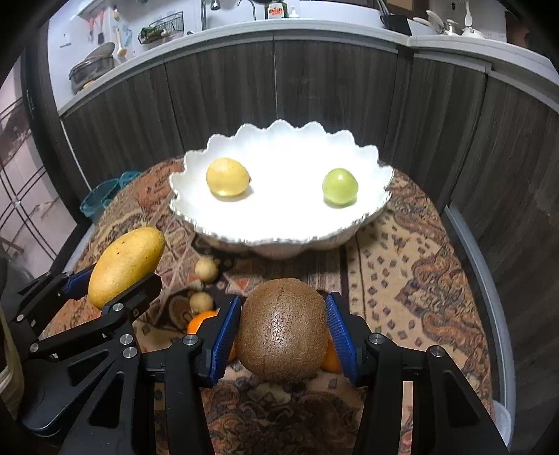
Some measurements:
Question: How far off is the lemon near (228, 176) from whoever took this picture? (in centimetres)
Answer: about 27.2 cm

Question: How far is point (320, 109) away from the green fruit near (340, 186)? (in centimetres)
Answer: about 54.0 cm

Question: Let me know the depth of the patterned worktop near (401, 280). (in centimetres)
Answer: about 21.0 cm

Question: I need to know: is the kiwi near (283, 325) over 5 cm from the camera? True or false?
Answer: true

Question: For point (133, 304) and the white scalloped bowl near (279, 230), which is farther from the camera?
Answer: the white scalloped bowl near (279, 230)

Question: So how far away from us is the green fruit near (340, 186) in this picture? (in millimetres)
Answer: about 253 mm

